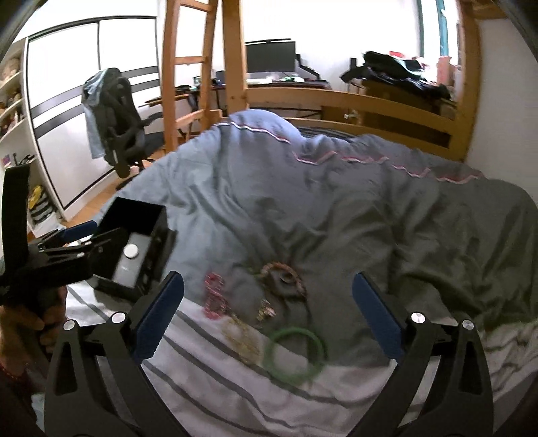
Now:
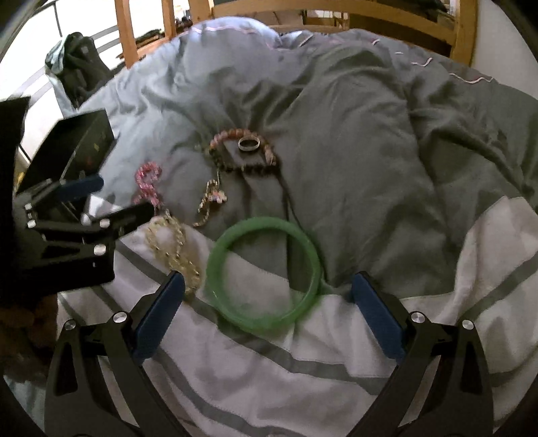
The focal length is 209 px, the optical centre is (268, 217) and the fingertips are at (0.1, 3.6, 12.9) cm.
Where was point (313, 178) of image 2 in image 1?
[325, 308]
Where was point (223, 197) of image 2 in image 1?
[273, 313]
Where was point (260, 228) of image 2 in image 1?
[293, 332]
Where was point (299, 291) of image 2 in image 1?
[311, 363]
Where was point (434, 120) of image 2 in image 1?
[407, 261]
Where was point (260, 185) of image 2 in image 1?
[294, 307]
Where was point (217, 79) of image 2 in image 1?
[261, 208]
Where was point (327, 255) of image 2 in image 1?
[328, 348]
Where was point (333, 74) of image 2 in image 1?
[347, 230]
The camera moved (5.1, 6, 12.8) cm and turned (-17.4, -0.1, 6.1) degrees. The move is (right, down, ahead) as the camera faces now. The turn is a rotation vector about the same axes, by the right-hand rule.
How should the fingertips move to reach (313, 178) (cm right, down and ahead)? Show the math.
Same point in image 1: (325, 308)
Lens distortion: too large to triangulate
Estimated depth: about 14.3 cm
Right of the camera = (x - centre x) * depth / focal length = (313 - 268) * 14.3 / 209 = 3.1 cm
Down from the camera = (y - centre y) * depth / focal length = (178 - 217) * 14.3 / 209 = -2.7 cm
From the fingertips = (right, down, depth) - fingertips = (3.1, -2.7, 14.3) - (0.1, 3.6, 12.9) = (3.0, -6.3, 1.4) cm
Is that point where the fingertips would close? no
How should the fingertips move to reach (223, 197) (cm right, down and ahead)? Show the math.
Same point in image 1: (273, 313)
Lens distortion: small
Corrected for the turn = (273, 313) rotated by (17.4, 0.1, -6.1) degrees = (279, 243)
Parallax in x = 279 - 223 = 56 px
Pixels from centre = 279 - 268 = 11 px
Depth = (focal length * move right - pixels from centre * move ahead) / parallax = (209 * 5.1 - 11 * 12.8) / 56 = (1065.9 - 140.8) / 56 = 925.1 / 56 = 16.5 cm
Right of the camera = (x - centre x) * depth / focal length = (223 - 268) * 16.5 / 209 = -3.6 cm
Down from the camera = (y - centre y) * depth / focal length = (197 - 217) * 16.5 / 209 = -1.6 cm
From the fingertips = (right, down, depth) - fingertips = (-3.6, -1.6, 16.5) - (0.1, 3.6, 12.9) = (-3.7, -5.2, 3.6) cm
Is that point where the fingertips would close? no
